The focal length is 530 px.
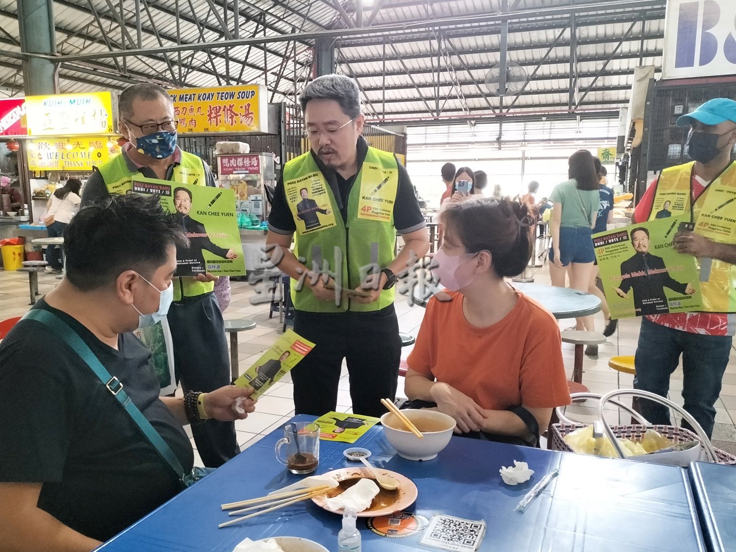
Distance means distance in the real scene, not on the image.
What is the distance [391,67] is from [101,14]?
858 centimetres

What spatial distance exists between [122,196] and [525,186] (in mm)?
19113

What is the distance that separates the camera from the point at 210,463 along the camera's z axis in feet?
7.42

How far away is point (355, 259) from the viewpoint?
2.07m

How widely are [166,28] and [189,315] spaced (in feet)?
46.5

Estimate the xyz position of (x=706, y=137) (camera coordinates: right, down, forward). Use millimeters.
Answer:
(1334, -548, 2133)

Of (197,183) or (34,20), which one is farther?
(34,20)

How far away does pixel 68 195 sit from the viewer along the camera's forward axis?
800 cm

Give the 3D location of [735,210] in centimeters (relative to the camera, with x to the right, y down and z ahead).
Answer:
(141, -25, 209)

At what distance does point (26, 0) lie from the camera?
7.46 metres

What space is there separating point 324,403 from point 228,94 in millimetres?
6942

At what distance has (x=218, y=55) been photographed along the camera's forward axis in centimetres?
1423

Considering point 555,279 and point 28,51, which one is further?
point 28,51

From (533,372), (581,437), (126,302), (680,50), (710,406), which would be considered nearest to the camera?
(126,302)

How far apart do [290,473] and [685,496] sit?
32.5 inches

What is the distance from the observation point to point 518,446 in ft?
4.31

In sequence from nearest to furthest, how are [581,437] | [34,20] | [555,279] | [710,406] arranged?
[581,437] → [710,406] → [555,279] → [34,20]

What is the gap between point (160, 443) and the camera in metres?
1.21

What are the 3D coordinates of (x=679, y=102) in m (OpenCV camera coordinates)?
(3.03, -1.69, 5.24)

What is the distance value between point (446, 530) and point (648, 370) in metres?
1.74

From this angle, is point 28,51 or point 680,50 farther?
point 28,51

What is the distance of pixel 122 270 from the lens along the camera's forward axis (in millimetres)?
1119

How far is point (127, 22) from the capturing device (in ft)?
41.8
